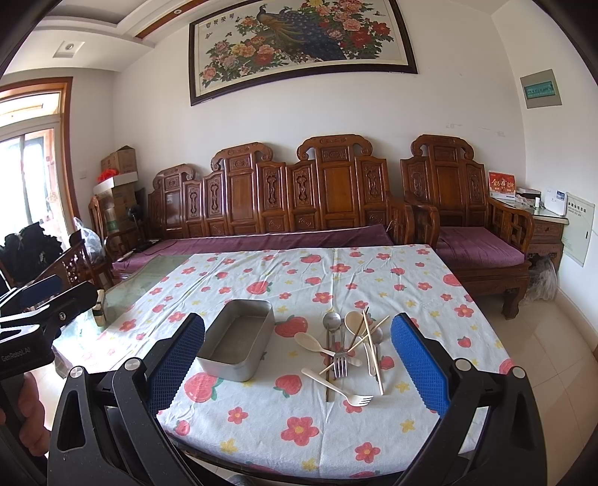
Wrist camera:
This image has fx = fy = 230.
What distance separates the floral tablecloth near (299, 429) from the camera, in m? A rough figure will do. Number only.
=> 0.28
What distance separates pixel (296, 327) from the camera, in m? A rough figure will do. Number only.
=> 0.52
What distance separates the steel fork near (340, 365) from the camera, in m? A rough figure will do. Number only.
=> 0.39
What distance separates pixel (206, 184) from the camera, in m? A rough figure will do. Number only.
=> 1.71
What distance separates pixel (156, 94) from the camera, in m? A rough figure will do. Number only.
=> 1.51
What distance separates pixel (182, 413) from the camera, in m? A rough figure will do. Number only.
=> 0.30
